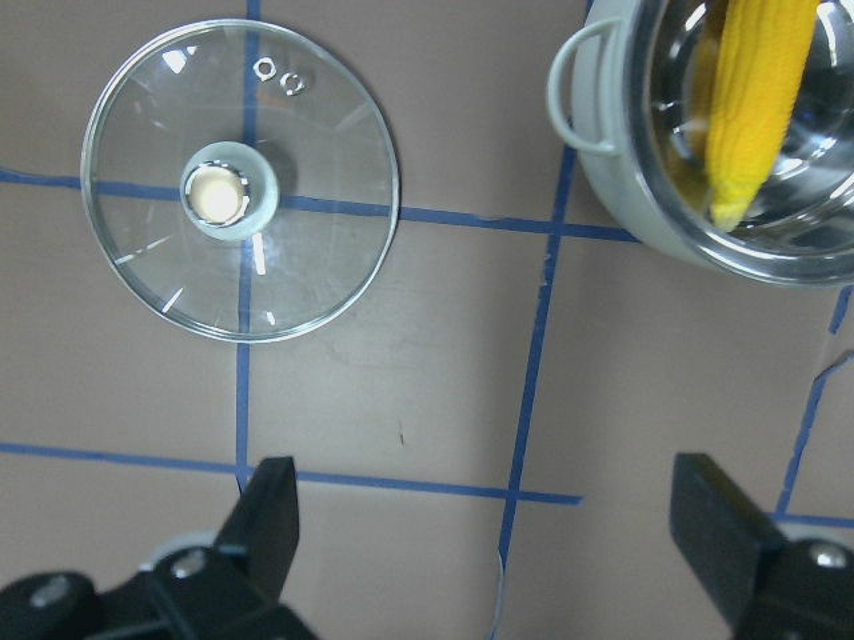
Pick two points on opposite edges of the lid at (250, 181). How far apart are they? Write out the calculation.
Real span ≈ 24.1 cm
Edges: (80, 172), (398, 189)
Apparent span = √((398 - 80)² + (189 - 172)²) = 318 px
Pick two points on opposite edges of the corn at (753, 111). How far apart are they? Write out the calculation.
Real span ≈ 4.5 cm
Edges: (712, 103), (789, 119)
Apparent span = √((789 - 712)² + (119 - 103)²) = 79 px
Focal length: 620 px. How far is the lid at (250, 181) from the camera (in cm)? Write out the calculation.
Distance = focal length · real span / apparent span = 620 · 24.1 / 318 = 47.0 cm
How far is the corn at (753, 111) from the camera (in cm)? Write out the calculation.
Distance = focal length · real span / apparent span = 620 · 4.5 / 79 = 35.3 cm
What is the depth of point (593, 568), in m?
0.573
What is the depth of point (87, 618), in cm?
9.2
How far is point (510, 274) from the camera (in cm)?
49.9
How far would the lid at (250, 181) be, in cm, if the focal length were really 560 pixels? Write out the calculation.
Distance = focal length · real span / apparent span = 560 · 24.1 / 318 = 42.4 cm
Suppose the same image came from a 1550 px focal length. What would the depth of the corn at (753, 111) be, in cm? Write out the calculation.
Distance = focal length · real span / apparent span = 1550 · 4.5 / 79 = 88.3 cm
